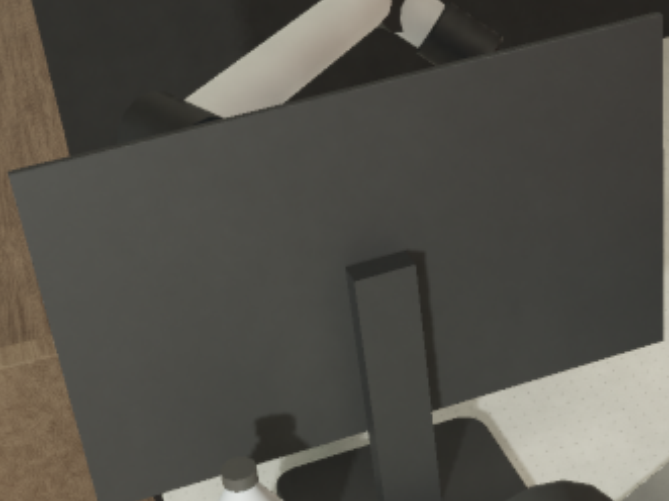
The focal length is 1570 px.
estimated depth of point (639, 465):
1.50 m
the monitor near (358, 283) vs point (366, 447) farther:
point (366, 447)
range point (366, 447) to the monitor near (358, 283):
0.29 m
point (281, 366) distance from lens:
1.37 m
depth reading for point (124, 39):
2.08 m
